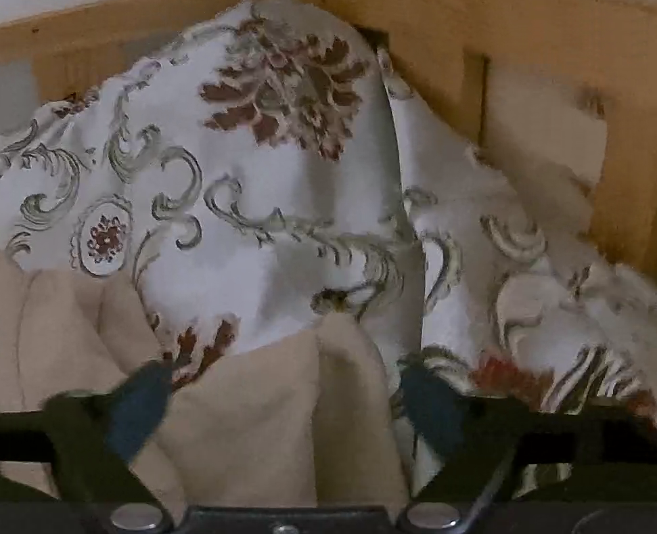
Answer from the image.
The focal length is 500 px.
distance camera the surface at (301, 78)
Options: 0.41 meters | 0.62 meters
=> 0.41 meters
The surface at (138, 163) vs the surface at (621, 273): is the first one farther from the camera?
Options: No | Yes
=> Yes
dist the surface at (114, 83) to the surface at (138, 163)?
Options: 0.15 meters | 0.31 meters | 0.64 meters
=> 0.15 meters
